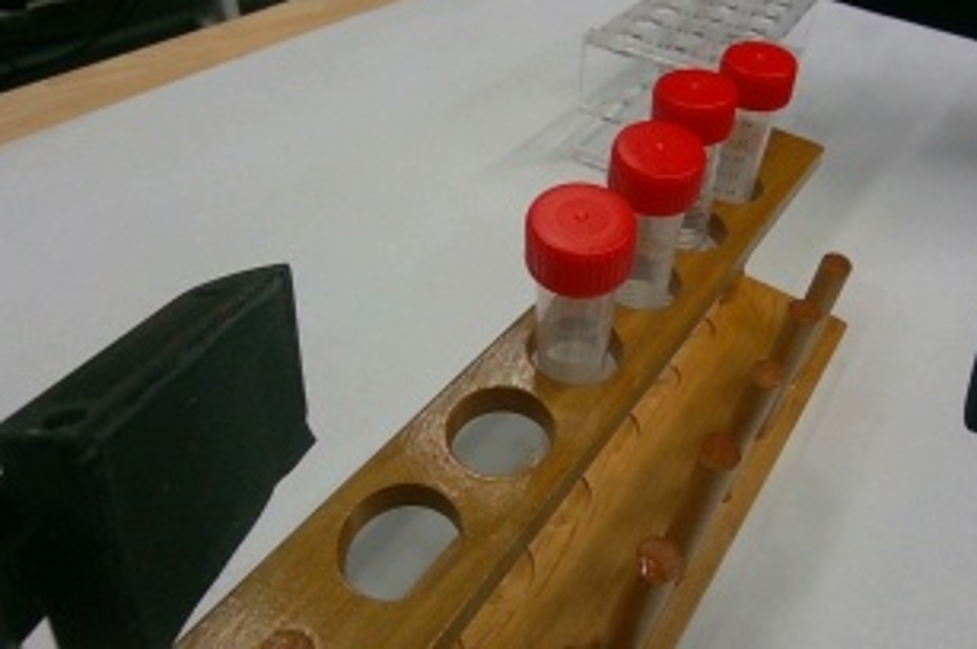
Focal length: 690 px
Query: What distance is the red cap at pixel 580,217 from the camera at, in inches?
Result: The red cap at pixel 580,217 sits about 5.0 in away.
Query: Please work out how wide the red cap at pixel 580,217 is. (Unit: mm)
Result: I'd put it at 20 mm.
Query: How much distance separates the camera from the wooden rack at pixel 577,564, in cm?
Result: 19.7 cm.
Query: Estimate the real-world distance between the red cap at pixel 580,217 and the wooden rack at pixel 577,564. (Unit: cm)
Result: Best guess: 11.7 cm.
